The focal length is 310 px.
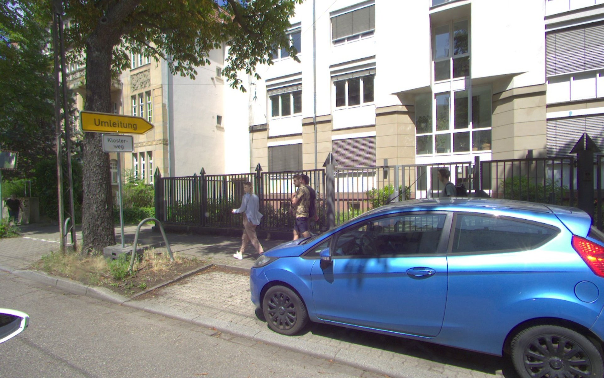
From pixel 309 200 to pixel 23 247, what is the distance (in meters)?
9.32

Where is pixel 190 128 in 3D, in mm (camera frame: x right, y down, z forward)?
(-8258, -4652, 22776)

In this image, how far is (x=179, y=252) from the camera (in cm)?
767

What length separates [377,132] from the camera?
45.2 ft

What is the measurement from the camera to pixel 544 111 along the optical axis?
35.9 ft

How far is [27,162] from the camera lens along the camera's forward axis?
656 inches

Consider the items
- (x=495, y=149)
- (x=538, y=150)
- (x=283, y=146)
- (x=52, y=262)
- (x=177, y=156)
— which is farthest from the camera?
(x=177, y=156)

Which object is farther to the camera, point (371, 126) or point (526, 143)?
point (371, 126)

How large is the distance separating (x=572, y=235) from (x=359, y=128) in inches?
481

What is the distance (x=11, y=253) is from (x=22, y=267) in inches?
103

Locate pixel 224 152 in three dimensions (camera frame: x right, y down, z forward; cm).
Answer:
(-657, -340, 2591)

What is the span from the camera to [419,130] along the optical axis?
1388 centimetres

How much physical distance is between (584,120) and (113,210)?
1446 cm

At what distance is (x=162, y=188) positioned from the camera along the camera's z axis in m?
12.2

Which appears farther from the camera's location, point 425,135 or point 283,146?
point 283,146

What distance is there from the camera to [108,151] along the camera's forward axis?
19.5 feet

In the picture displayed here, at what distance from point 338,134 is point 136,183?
14.6 m

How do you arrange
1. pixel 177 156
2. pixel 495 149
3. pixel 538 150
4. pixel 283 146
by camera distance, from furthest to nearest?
1. pixel 177 156
2. pixel 283 146
3. pixel 495 149
4. pixel 538 150

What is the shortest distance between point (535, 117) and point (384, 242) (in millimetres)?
10302

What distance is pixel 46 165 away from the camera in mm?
15136

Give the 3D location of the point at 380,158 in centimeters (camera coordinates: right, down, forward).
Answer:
(349, -154, 1372)

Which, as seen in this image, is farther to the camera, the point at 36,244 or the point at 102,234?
the point at 36,244

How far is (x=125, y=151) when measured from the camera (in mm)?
6249
